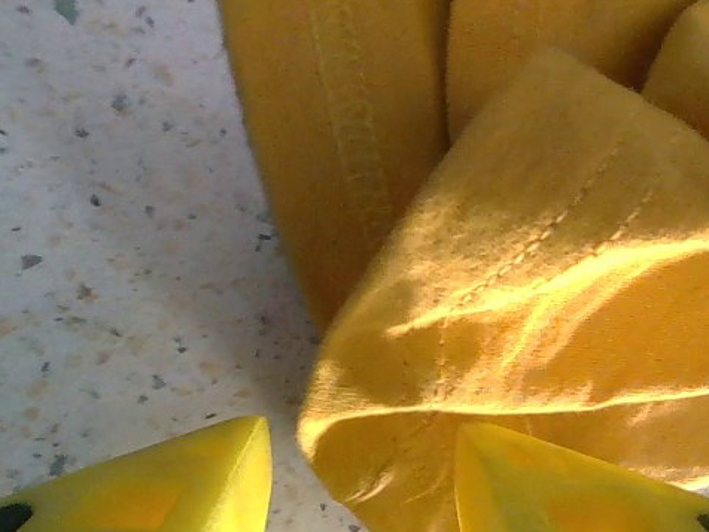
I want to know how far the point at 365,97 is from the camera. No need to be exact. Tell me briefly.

Depth: 10 centimetres.

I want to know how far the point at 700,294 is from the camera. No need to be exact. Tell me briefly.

Depth: 11 centimetres.

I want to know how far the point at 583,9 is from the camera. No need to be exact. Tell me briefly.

Depth: 11 centimetres.

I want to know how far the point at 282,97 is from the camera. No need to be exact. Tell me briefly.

Depth: 10 centimetres.

